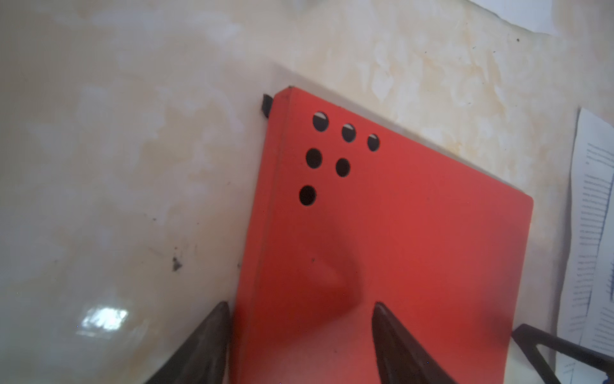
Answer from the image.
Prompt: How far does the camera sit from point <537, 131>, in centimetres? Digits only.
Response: 19.7

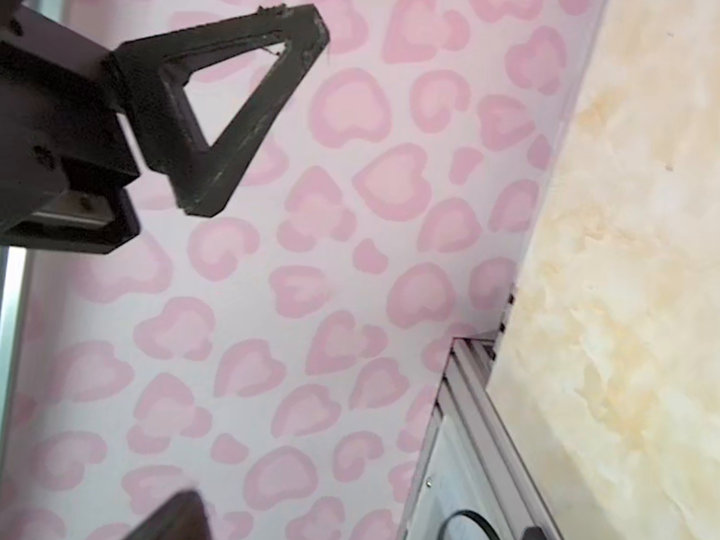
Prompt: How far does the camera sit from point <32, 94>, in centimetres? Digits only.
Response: 22.2

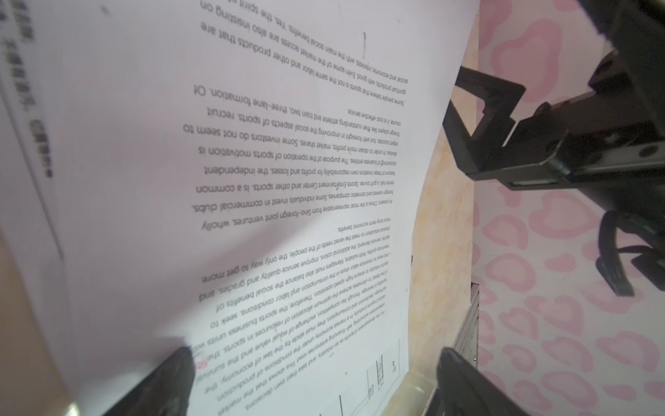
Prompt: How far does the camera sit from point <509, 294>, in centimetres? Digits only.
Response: 50.1

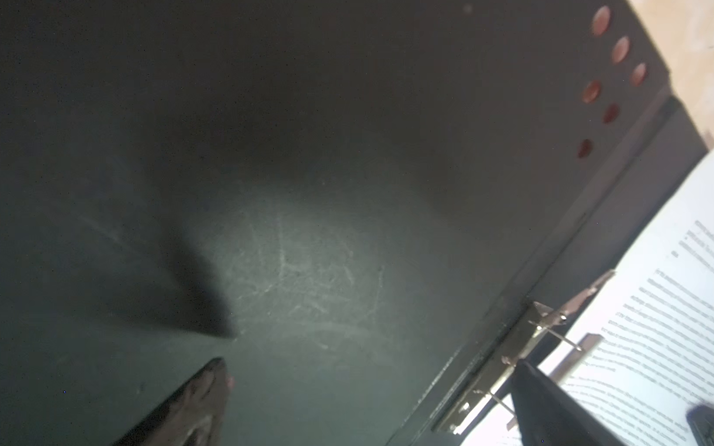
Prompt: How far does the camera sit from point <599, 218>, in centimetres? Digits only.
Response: 14.1

